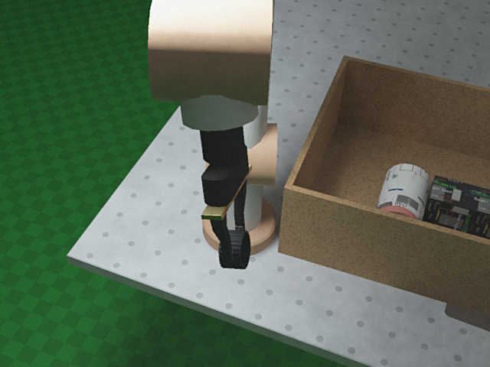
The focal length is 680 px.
1. Report the depth value at the jar seen at (405, 191). Report lengths in meters. Return JSON.
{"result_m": 1.22}
2. what is distance of the point at (53, 261) to the camera
Report lengths in meters. Return JSON.
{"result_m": 2.23}
3. What is the depth value of the cap seen at (236, 250) (meters)? Return JSON.
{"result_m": 0.75}
4. Tell me the distance from the viewpoint to the point at (425, 273). Report lengths in meters. Return JSON.
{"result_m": 1.13}
5. closer to camera: the point at (416, 273) or the point at (145, 297)? Return JSON.
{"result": "point at (416, 273)"}
